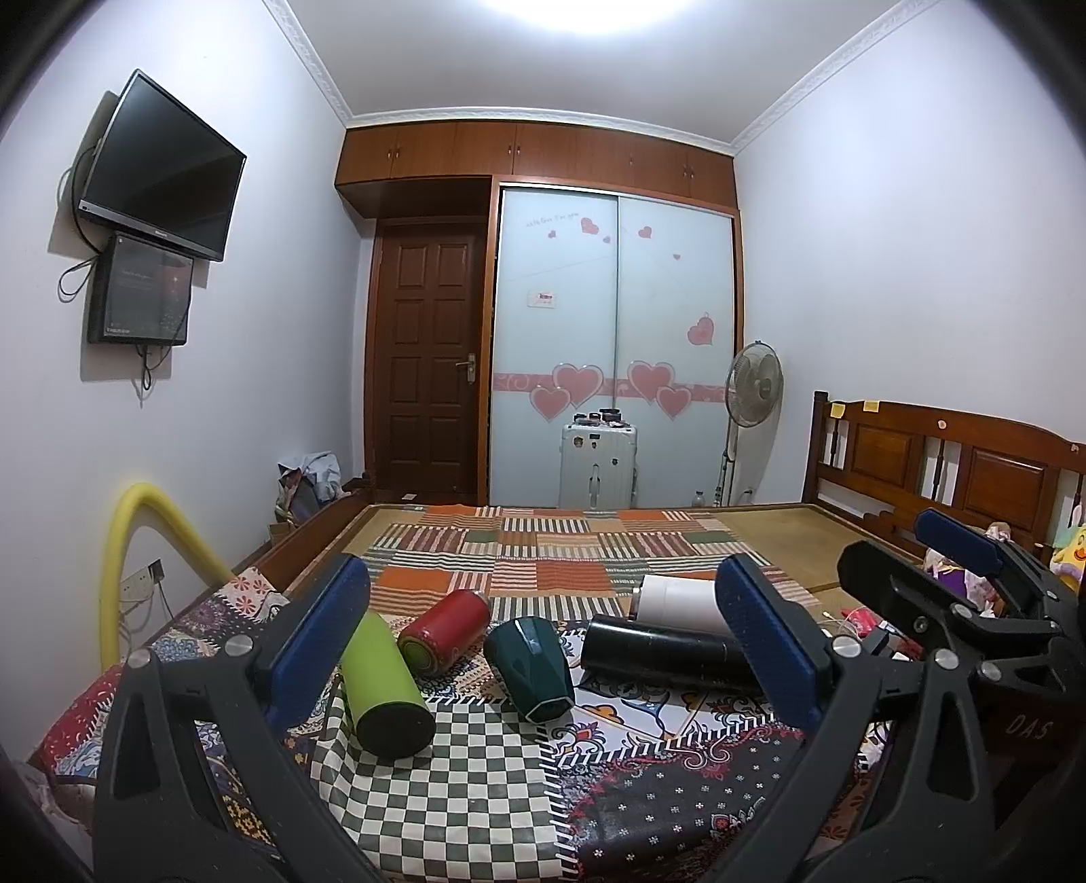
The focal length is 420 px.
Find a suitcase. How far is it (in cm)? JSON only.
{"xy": [597, 465], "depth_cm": 199.5}
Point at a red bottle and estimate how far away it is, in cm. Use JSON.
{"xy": [444, 631], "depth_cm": 37.7}
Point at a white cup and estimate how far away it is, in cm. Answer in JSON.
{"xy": [679, 601], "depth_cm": 40.2}
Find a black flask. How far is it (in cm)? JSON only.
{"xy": [661, 651], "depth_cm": 34.3}
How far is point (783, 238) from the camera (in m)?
1.805
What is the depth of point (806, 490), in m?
1.665
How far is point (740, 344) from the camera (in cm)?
234.9
